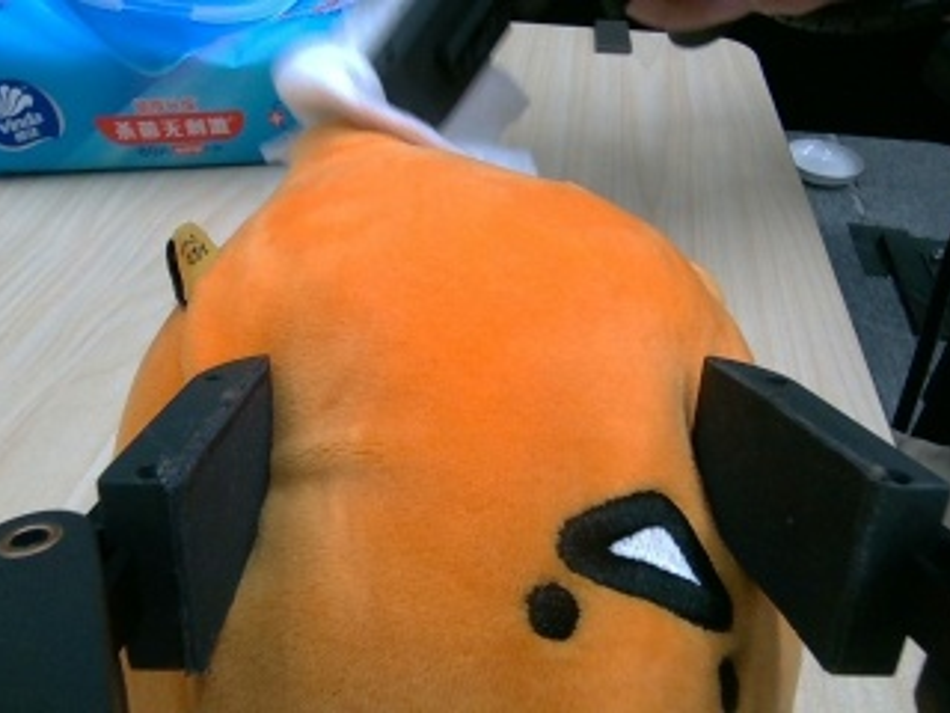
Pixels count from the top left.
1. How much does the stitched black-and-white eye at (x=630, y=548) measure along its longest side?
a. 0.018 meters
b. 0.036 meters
a
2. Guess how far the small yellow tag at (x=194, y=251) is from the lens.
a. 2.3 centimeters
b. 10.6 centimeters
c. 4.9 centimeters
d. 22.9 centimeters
b
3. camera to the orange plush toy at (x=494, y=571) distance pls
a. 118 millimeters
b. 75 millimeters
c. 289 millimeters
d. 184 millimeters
b
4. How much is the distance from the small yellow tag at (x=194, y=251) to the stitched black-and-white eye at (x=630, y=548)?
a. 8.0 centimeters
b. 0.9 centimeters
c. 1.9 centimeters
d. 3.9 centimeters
a
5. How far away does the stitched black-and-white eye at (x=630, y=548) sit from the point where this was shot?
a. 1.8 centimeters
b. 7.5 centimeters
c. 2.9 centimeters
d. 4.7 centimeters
b
